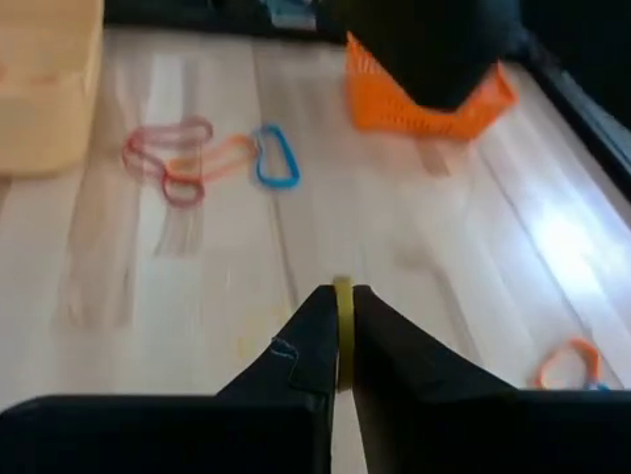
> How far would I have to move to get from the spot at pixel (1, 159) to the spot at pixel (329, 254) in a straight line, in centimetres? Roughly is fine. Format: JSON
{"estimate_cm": 23}
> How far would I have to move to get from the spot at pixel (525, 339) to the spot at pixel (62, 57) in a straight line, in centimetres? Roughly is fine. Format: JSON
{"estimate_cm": 44}
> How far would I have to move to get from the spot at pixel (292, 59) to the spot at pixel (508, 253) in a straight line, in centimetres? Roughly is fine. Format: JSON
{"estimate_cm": 29}
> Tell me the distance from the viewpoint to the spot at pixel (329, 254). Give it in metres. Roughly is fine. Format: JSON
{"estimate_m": 0.31}
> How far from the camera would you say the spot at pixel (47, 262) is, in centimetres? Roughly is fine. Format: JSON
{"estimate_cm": 26}
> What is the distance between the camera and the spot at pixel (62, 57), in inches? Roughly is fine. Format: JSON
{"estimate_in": 15}
